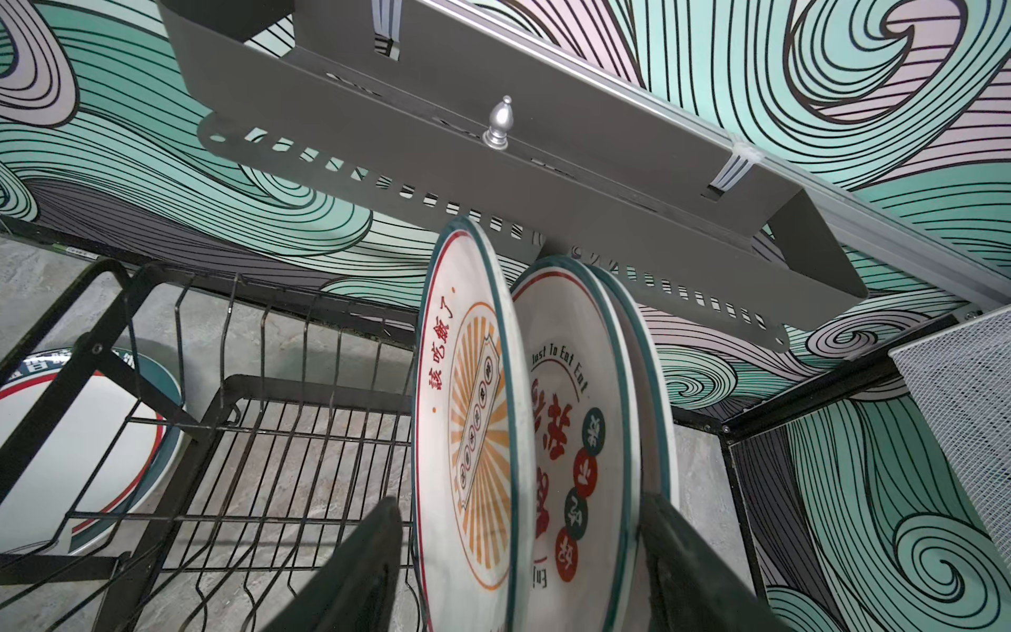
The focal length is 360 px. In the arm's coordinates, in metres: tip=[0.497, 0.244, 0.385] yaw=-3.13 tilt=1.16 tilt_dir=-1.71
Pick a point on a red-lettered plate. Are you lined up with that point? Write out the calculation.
Red-lettered plate: at (568, 438)
Spot straight below the gripper: (517, 515)
Offset right in the image ≈ 0.035 m
Offset up in the image ≈ 0.036 m
Image right, in the arm's axes = (cos(yaw), sin(yaw)) = (cos(-3.13), sin(-3.13)) = (-1.000, -0.012)
Image up, in the arm's axes = (-sin(yaw), cos(yaw)) = (0.012, -1.000)
Move = offset right × image right + offset up × image up = 0.035 × (-1.000, -0.012) + 0.036 × (0.012, -1.000) = (-0.035, -0.036) m
Goal = tip + move = (0.497, 0.244) + (-0.035, -0.036) = (0.462, 0.208) m
Distance to move = √((-0.035)² + (-0.036)²) = 0.050 m
Lined up (within 0.02 m)? 0.050 ≥ 0.02, so no
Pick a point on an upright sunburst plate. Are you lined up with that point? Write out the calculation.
Upright sunburst plate: at (476, 438)
Spot straight below the gripper: (517, 515)
Offset right in the image ≈ 0.002 m
Offset up in the image ≈ 0.041 m
Image right, in the arm's axes = (cos(yaw), sin(yaw)) = (cos(-3.13), sin(-3.13)) = (-1.000, -0.012)
Image up, in the arm's axes = (-sin(yaw), cos(yaw)) = (0.012, -1.000)
Move = offset right × image right + offset up × image up = 0.002 × (-1.000, -0.012) + 0.041 × (0.012, -1.000) = (-0.002, -0.041) m
Goal = tip + move = (0.497, 0.244) + (-0.002, -0.041) = (0.495, 0.203) m
Distance to move = √((-0.002)² + (-0.041)²) = 0.041 m
Lined up (within 0.02 m)? 0.041 ≥ 0.02, so no
